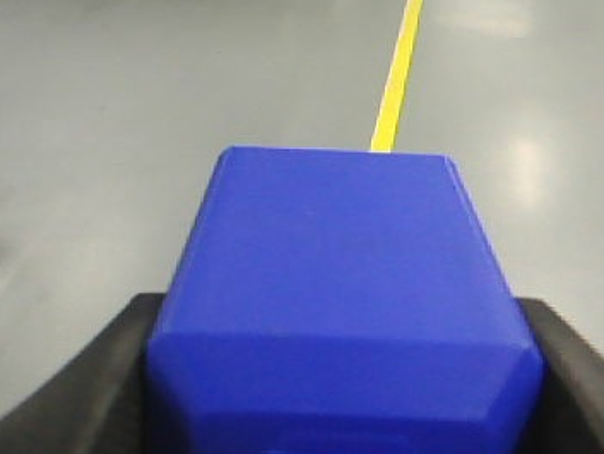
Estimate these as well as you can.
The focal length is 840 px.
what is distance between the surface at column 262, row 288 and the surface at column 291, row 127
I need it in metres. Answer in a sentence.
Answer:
It comes to 2.15 m.
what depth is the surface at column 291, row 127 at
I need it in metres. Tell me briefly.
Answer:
About 2.25 m.
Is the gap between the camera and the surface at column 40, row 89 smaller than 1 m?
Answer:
no
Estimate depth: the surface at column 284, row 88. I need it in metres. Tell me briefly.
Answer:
Looks like 2.44 m.
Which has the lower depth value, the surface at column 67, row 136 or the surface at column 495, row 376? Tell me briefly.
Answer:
Should be the surface at column 495, row 376.
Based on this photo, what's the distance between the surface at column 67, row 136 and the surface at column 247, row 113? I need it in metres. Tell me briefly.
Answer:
Close to 0.47 m.
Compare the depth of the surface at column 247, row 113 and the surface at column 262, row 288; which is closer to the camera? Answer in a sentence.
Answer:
The surface at column 262, row 288 is closer.
